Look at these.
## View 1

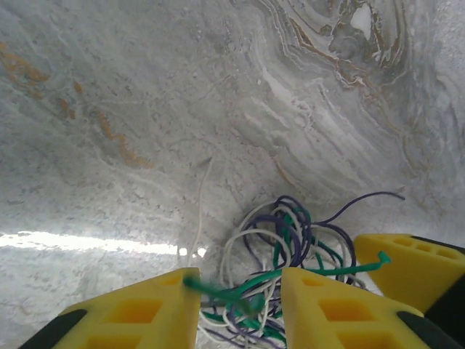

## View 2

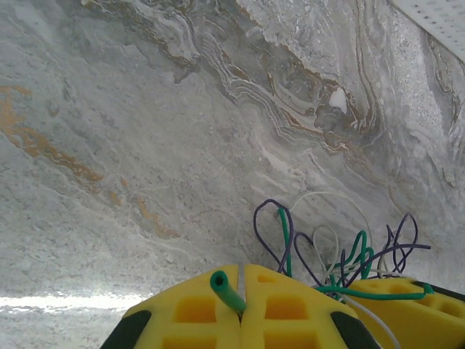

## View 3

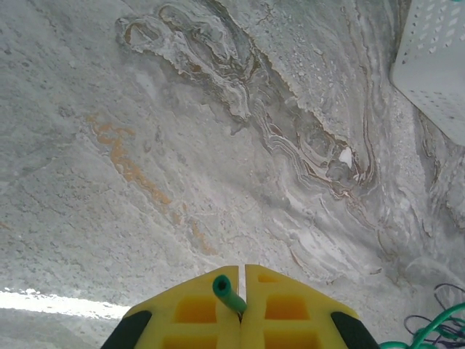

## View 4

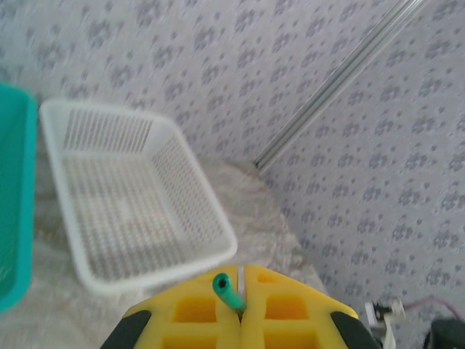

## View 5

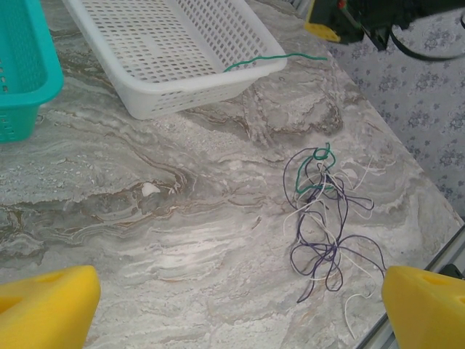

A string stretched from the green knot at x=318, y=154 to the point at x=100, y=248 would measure 37.8 cm.
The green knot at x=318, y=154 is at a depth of 51.3 cm.
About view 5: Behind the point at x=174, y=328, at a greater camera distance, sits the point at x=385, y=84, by 42.8 cm.
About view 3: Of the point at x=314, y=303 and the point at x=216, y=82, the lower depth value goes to the point at x=314, y=303.
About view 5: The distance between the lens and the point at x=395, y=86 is 70.0 cm.
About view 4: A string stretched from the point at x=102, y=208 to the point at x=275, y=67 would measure 49.4 cm.
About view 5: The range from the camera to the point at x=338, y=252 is 42.4 cm.
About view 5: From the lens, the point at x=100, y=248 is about 29.8 cm away.
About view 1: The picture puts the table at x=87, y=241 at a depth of 13.1 cm.
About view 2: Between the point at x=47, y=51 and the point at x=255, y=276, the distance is 13.5 cm.
